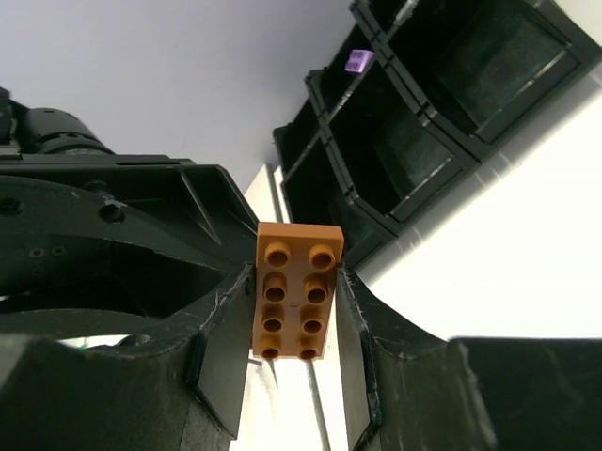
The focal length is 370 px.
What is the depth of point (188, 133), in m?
0.736
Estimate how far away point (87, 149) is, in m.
0.193
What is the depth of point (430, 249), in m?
0.413
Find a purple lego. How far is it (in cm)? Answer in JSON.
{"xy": [354, 61], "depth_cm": 54.2}
